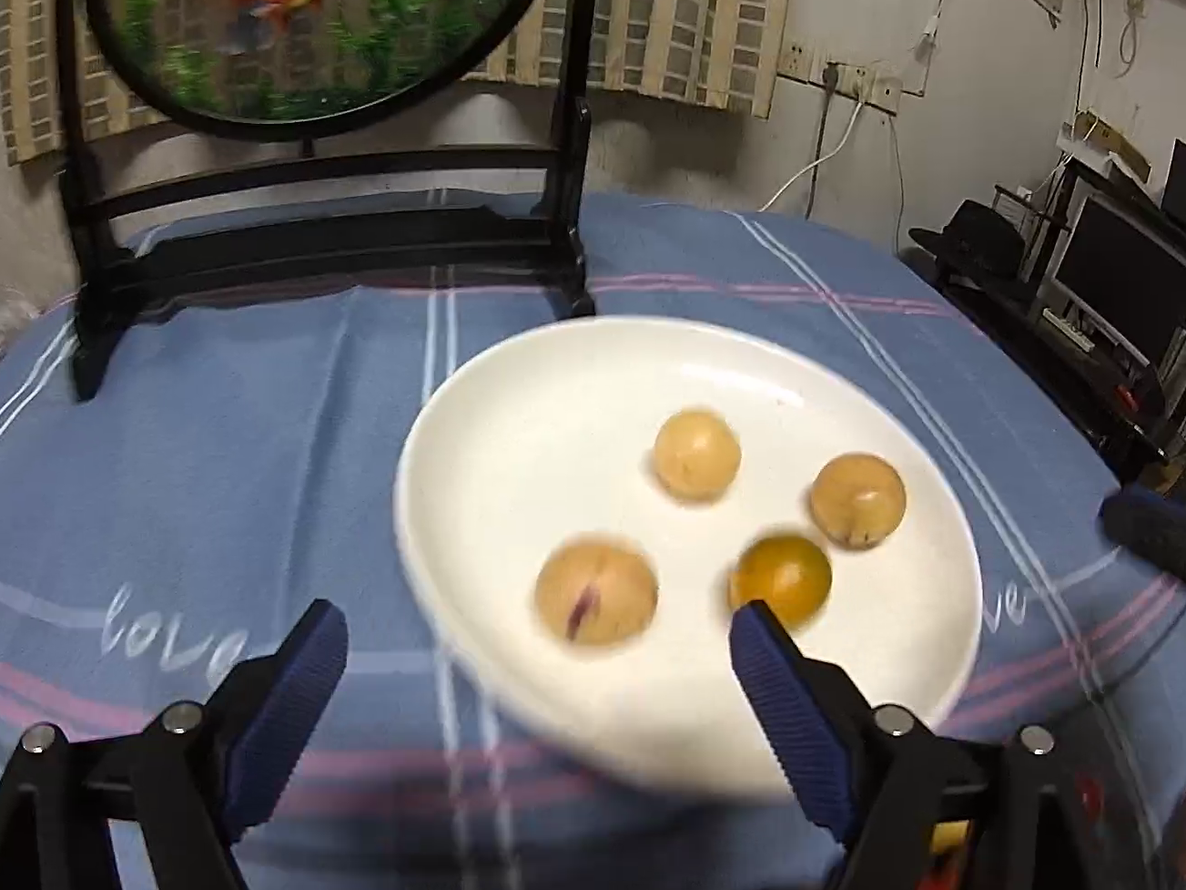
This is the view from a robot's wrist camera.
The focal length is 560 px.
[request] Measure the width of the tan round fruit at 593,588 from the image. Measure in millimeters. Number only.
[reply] 40
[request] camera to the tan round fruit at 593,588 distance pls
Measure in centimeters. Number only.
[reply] 17.3
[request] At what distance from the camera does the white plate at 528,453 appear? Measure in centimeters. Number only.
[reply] 25.7
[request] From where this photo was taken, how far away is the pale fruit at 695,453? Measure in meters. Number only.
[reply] 0.231
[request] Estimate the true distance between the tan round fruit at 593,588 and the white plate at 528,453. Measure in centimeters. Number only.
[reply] 9.6
